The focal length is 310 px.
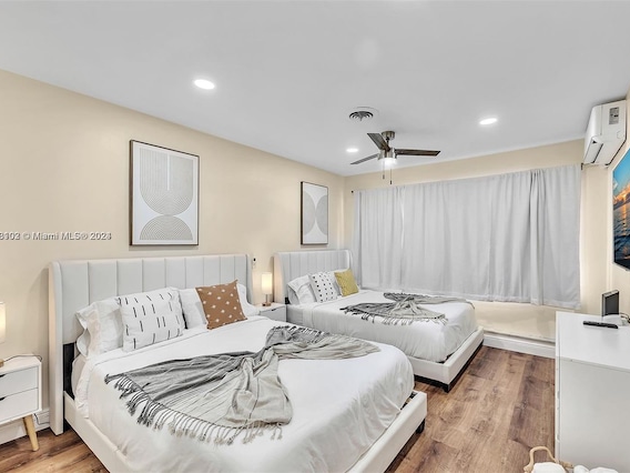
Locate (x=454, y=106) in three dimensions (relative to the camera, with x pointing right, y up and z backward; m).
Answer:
(1.25, 1.17, -2.76)

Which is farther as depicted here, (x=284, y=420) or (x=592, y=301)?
(x=592, y=301)

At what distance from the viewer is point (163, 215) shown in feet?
10.2

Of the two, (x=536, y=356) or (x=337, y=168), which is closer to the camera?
(x=536, y=356)

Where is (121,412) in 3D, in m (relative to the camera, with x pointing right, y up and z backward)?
(-1.03, -0.94, -1.70)

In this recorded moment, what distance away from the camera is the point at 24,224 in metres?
2.35

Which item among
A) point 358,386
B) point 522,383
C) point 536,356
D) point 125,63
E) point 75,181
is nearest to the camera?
point 358,386

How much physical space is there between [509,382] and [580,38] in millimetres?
3009

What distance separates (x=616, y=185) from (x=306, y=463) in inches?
118

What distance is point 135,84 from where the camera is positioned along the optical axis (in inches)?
96.8

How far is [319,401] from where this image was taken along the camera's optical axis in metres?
1.63

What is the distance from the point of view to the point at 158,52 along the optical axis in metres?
2.03

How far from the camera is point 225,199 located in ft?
12.2

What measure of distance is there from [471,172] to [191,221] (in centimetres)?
378

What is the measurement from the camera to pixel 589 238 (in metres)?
3.51

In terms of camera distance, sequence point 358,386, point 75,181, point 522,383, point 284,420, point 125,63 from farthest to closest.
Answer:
point 522,383, point 75,181, point 125,63, point 358,386, point 284,420

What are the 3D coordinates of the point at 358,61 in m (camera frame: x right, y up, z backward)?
(0.29, 1.17, -2.08)

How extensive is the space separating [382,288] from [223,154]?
324cm

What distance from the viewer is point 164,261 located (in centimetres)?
301

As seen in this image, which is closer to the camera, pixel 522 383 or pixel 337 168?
pixel 522 383

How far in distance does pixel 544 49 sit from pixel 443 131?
149 cm

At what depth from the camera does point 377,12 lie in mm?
1632

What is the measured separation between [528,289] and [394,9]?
3.73 metres
